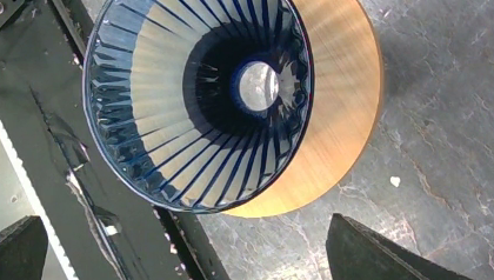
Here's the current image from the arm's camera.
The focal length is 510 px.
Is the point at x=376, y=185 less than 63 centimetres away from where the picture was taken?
Yes.

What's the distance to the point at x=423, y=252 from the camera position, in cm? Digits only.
35.0

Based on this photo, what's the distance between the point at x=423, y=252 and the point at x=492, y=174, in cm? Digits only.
6.6

